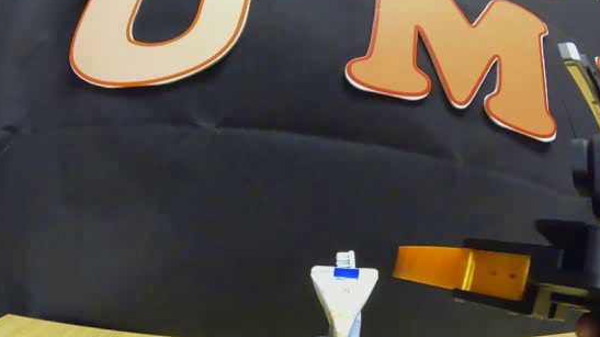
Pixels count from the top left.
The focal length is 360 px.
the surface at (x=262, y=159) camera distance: 0.460 meters
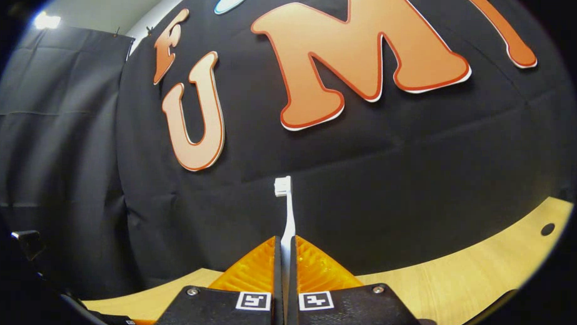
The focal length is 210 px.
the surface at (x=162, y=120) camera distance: 0.556 meters
